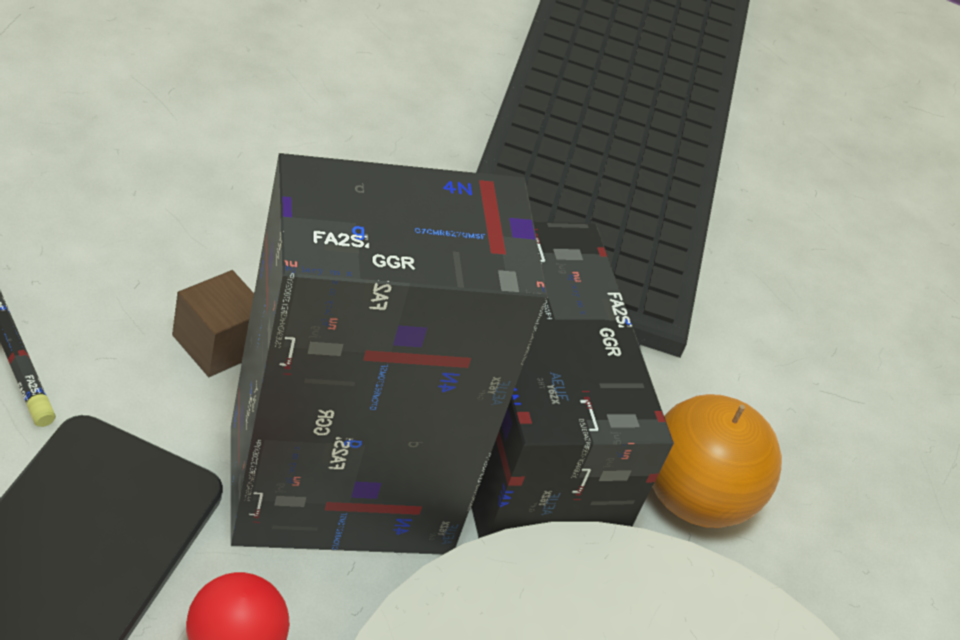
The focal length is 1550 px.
Given the box at pixel [379, 353] and the cube at pixel [214, 321], the farther one from the lens is the cube.
Point [463, 14] lies at roughly 37.6 inches from the camera.
The distance between the lens and point [274, 511] is 24.9 inches.
Between point [891, 454] and point [79, 565], the lens is nearest to point [79, 565].
Point [911, 93] has a depth from the camera of 39.7 inches.
Relative to the camera, point [116, 307] sits at a depth of 28.6 inches.
The distance between the lens and point [320, 27] is 35.9 inches.
